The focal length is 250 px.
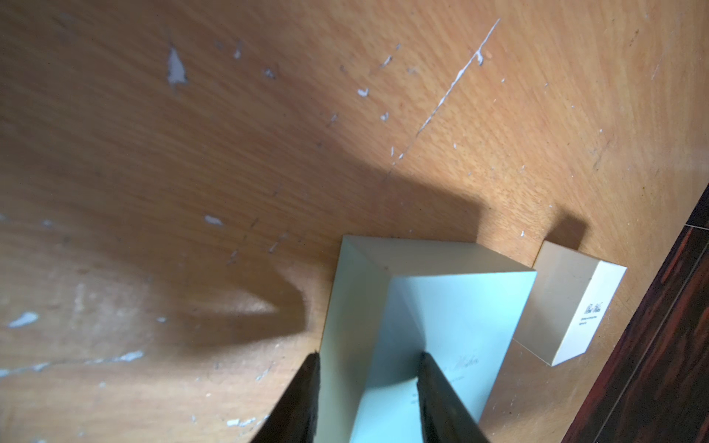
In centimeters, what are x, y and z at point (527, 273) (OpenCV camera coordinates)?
(7.9, 2.3, 11.5)

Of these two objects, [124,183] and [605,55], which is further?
[605,55]

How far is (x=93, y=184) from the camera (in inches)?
2.46

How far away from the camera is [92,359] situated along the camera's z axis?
0.073 metres

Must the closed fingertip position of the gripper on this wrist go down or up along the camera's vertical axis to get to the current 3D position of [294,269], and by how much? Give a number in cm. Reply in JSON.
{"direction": "up", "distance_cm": 3.3}

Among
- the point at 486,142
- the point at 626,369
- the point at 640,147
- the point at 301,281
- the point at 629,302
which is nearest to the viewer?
the point at 301,281

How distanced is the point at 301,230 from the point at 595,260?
0.664ft

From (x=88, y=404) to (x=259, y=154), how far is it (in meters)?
0.090

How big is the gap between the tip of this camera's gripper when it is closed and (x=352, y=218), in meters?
0.052

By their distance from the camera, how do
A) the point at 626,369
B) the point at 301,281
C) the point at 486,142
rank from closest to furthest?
the point at 301,281, the point at 486,142, the point at 626,369

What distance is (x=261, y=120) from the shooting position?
7.6cm

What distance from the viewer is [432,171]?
117mm

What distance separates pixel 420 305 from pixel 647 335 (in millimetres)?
699

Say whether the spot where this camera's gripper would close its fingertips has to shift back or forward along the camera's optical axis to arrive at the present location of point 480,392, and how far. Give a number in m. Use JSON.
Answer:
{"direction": "forward", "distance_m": 0.029}

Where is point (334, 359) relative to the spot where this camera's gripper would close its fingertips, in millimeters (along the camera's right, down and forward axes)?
(-10, 3, 7)

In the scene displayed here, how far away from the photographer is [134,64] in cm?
6.0

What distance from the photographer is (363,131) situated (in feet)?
0.307

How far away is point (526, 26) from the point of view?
4.70 inches

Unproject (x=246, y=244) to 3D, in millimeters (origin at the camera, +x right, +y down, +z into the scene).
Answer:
(-38, 7, 85)

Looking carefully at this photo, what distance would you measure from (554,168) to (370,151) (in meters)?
0.152

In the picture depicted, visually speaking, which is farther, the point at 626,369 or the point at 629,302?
the point at 626,369

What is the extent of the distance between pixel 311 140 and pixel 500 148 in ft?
0.354

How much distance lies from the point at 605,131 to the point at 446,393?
0.236 metres

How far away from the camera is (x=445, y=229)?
0.439ft

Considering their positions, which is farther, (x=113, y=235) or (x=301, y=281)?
(x=301, y=281)

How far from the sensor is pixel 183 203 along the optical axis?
0.238ft

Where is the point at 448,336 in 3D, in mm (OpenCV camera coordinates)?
(35, 42, 97)
